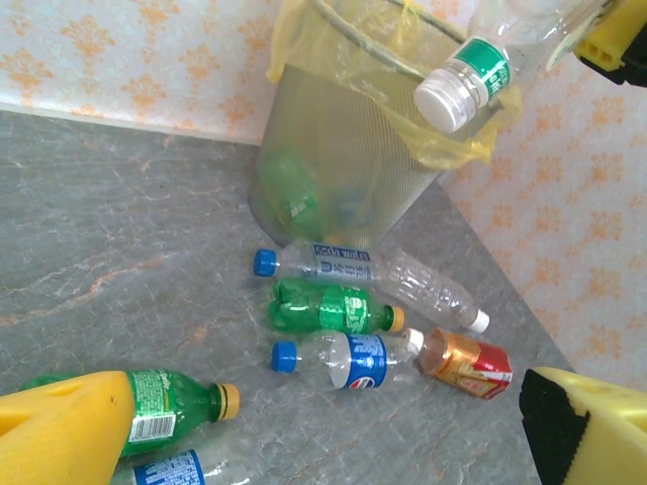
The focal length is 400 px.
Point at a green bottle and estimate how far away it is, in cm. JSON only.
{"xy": [304, 307], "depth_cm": 42.1}
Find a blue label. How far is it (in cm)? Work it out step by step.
Location: (369, 366)
Endpoints: (365, 335), (365, 387)
Size in the image = 387 − 335 = 52 px
Physical size ≈ 5.2 cm
Distance from the camera = focal length × physical size ÷ size in the image = 400 × 5.2 ÷ 52 = 40.0 cm
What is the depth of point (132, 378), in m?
0.296
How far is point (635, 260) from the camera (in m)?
0.603
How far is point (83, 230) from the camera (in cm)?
43.0
